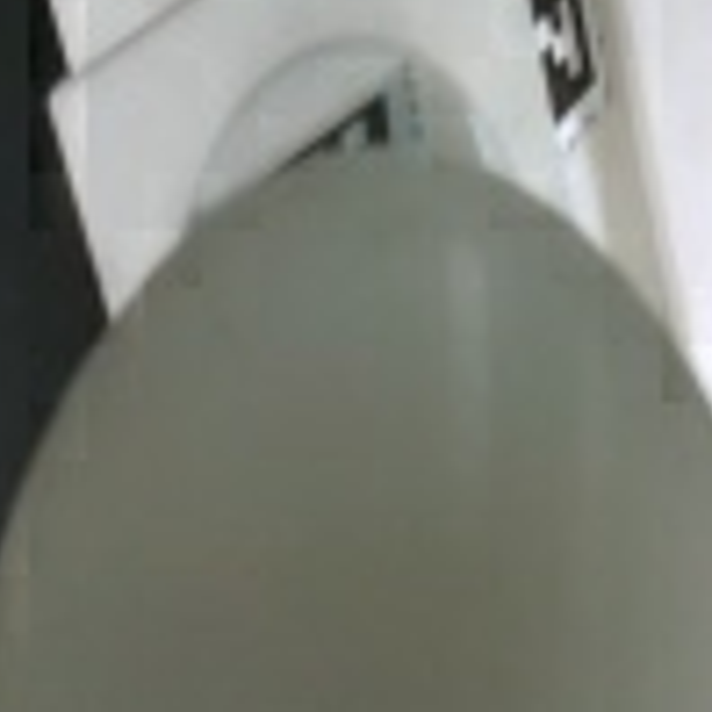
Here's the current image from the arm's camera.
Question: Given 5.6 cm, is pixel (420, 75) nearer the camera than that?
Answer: No

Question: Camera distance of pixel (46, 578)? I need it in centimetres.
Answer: About 8 cm

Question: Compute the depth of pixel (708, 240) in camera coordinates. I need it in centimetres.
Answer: About 17 cm

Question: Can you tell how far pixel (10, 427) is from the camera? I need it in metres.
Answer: About 0.21 m

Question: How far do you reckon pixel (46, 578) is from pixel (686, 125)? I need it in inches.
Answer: About 5 in

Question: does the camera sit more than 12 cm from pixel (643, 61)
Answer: Yes

